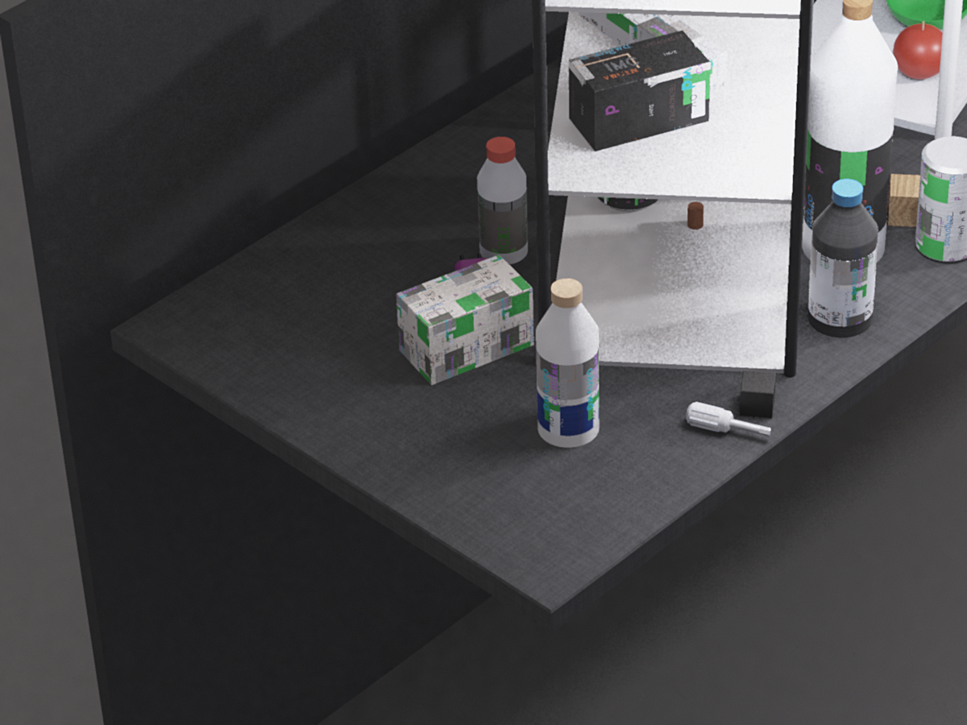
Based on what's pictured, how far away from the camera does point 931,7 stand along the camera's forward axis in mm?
3629

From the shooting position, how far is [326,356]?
3.177 metres

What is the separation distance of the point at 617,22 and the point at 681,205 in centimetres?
25.0

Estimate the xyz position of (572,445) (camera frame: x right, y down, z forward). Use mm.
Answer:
(88, 83, 3054)

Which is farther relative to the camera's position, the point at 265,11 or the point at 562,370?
the point at 265,11

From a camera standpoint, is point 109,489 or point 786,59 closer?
point 786,59

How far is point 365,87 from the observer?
11.469ft

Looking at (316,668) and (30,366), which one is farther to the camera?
(30,366)

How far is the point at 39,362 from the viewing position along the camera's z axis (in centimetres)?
458.6

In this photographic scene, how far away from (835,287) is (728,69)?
0.252 meters

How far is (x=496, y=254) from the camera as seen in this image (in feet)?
10.765

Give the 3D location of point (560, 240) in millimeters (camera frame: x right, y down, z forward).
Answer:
(83, -132, 3320)

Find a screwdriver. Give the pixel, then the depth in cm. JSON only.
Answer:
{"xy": [719, 420], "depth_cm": 305.3}

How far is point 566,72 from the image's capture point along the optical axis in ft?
10.432

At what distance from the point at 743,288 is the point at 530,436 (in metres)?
0.318

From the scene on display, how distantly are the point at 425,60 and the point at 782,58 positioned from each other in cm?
52.6

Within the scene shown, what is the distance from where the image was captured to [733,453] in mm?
3041

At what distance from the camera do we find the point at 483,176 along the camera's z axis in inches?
127.38
